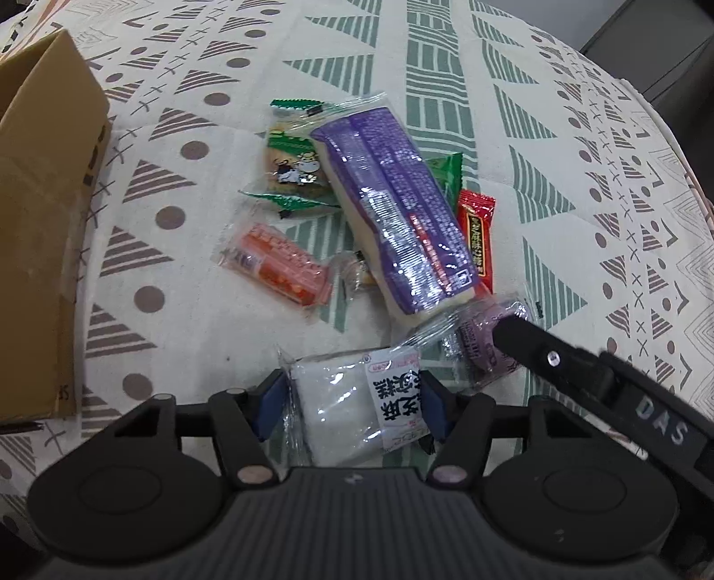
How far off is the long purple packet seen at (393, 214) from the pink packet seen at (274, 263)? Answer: About 2.4 in.
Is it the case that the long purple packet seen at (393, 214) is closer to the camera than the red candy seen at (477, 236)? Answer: Yep.
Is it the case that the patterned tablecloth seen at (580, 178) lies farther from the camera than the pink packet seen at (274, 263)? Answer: Yep.
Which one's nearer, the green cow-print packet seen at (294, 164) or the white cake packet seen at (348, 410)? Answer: The white cake packet.
